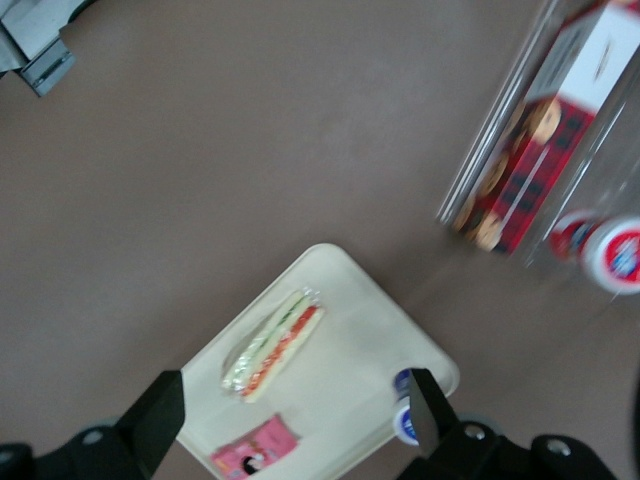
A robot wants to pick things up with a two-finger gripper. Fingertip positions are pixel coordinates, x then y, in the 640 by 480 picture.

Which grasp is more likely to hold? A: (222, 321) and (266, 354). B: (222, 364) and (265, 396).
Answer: B

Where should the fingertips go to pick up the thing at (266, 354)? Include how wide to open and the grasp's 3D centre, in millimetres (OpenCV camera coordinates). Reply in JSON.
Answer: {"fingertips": [[232, 340], [285, 385]], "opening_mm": 84, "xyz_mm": [-80, 149, 468]}

